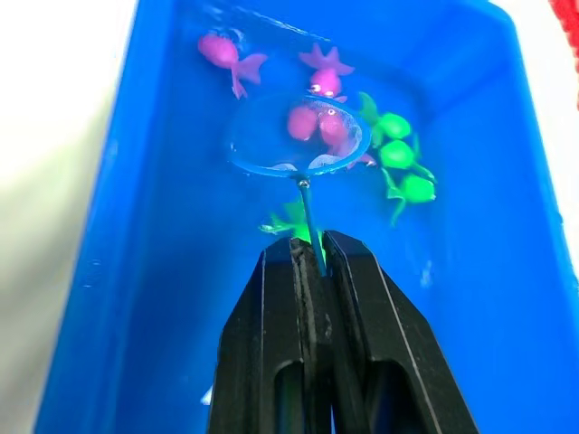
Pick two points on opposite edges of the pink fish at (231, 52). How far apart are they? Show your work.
True size ≈ 3.1 cm
Edges: (218, 36), (256, 83)
Size in the image = √((256 − 218)² + (83 − 36)²) = 60 px
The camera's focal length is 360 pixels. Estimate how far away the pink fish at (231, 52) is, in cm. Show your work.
Depth = focal length × true size ÷ size in the image = 360 × 3.1 ÷ 60 = 18.6 cm
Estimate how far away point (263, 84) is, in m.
0.205
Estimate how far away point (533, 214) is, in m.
0.173
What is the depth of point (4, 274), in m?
0.146
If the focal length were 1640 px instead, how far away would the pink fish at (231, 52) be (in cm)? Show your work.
Depth = focal length × true size ÷ size in the image = 1640 × 3.1 ÷ 60 = 84.7 cm
